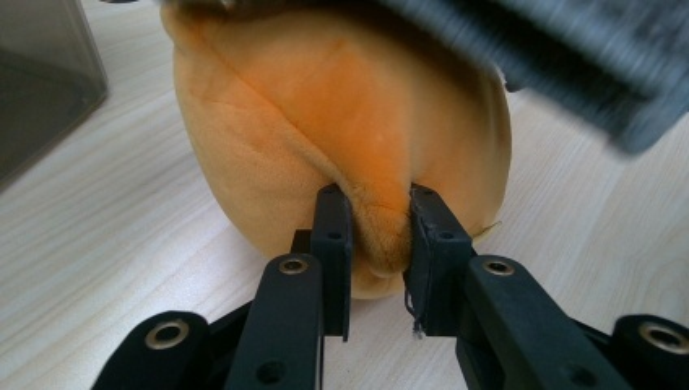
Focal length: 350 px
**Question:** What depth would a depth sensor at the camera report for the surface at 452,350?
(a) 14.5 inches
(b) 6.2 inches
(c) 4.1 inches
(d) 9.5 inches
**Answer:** (b) 6.2 inches

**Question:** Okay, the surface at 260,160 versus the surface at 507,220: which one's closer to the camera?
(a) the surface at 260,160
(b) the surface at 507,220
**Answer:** (a) the surface at 260,160

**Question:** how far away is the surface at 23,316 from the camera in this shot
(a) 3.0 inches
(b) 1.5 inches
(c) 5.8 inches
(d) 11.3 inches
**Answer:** (c) 5.8 inches

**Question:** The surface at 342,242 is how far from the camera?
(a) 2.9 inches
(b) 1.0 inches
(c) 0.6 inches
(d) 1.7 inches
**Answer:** (a) 2.9 inches

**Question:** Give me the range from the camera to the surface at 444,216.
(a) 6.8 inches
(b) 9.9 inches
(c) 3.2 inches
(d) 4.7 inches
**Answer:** (c) 3.2 inches

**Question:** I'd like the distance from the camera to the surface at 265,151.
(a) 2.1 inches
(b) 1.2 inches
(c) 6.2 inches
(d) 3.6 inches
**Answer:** (d) 3.6 inches

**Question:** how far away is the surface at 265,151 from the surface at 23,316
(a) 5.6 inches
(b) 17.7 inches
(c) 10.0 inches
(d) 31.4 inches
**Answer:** (a) 5.6 inches

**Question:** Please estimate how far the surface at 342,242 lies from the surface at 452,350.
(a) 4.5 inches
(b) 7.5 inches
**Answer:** (a) 4.5 inches

